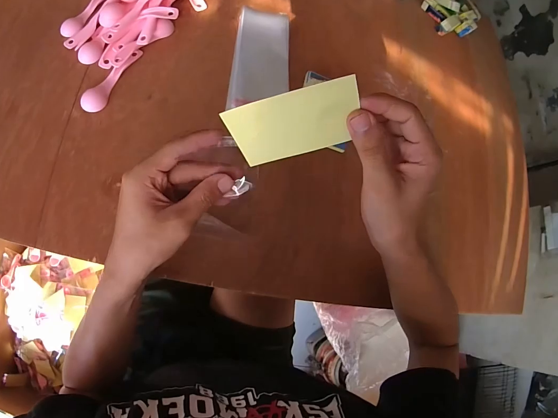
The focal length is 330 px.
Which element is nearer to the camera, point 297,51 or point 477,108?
point 297,51

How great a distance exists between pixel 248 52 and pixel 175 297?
423mm

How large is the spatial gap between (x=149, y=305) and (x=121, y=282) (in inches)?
12.40

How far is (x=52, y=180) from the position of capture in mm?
317

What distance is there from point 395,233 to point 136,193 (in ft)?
0.667

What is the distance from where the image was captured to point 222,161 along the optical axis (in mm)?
263

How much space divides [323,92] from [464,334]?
1.006 m

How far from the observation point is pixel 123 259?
240 mm

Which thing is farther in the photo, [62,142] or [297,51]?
[297,51]

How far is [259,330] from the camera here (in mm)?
550

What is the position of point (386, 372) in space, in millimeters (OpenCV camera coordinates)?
(198, 276, 498)

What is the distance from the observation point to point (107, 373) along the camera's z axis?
29.8 cm

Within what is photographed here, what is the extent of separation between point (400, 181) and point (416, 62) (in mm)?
444

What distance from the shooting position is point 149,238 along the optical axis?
0.237 metres

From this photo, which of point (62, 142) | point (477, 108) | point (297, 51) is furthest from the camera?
point (477, 108)

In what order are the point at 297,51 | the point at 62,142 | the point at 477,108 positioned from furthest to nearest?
the point at 477,108, the point at 297,51, the point at 62,142

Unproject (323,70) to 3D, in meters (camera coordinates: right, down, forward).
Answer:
(0.072, -0.201, 0.453)

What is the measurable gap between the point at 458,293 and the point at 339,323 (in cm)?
26.1

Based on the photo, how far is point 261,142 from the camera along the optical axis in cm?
22.8

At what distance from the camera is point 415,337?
36.9cm

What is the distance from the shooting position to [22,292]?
2.353 ft

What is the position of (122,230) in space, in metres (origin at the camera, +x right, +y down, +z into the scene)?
(-0.122, 0.017, 0.236)
